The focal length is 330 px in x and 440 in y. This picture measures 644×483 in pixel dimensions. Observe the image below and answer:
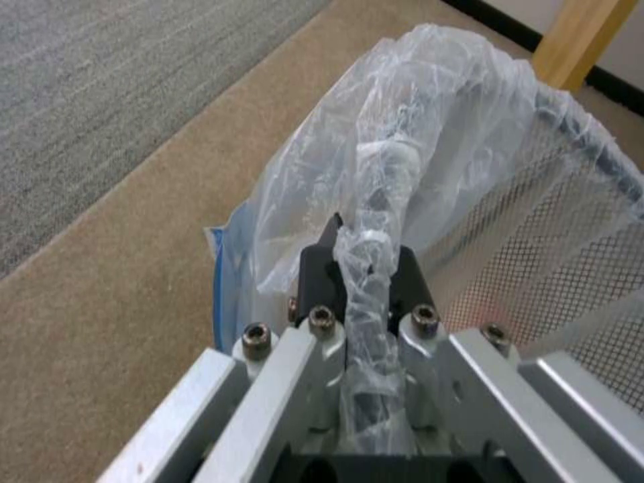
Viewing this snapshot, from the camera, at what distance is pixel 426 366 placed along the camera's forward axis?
89 mm

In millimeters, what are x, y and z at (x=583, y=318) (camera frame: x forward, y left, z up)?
(204, -167, -36)

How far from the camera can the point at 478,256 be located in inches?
8.31

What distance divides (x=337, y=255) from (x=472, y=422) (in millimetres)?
53

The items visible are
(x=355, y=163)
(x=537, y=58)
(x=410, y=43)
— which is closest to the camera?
(x=355, y=163)

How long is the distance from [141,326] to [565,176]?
401 millimetres

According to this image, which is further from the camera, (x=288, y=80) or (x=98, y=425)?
(x=288, y=80)

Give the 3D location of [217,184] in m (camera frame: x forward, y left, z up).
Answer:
(0.491, 0.157, 0.067)

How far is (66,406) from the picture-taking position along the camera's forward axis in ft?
1.023

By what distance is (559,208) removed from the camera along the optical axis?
0.192 metres

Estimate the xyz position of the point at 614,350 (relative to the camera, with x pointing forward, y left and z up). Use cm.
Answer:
(19.7, -18.1, -5.0)

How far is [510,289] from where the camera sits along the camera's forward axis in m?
0.219

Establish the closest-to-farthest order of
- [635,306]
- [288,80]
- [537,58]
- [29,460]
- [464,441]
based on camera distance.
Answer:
1. [464,441]
2. [635,306]
3. [29,460]
4. [288,80]
5. [537,58]

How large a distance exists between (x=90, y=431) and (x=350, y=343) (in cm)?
33.1

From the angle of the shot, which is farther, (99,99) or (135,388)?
(99,99)

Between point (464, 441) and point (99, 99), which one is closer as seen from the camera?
point (464, 441)

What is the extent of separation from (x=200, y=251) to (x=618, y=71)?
1.299 metres

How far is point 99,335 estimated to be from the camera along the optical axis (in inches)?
13.78

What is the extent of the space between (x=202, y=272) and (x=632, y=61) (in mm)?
1316

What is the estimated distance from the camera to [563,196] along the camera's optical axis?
18.9cm

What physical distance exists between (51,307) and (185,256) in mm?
145

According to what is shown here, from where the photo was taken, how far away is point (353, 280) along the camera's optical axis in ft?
0.338

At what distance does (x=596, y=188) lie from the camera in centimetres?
18.1
